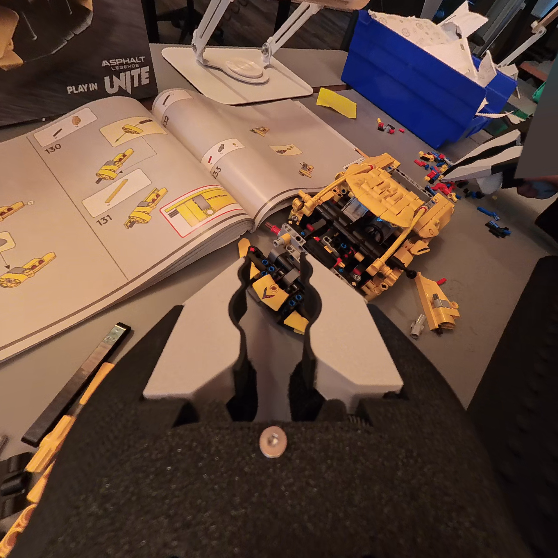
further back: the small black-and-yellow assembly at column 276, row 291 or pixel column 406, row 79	pixel column 406, row 79
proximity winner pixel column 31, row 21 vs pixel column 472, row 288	pixel column 31, row 21
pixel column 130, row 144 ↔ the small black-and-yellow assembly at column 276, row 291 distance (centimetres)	19.2
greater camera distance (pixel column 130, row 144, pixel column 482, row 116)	pixel column 482, row 116
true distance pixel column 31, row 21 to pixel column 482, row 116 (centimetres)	68.0
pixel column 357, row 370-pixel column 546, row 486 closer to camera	pixel column 357, row 370
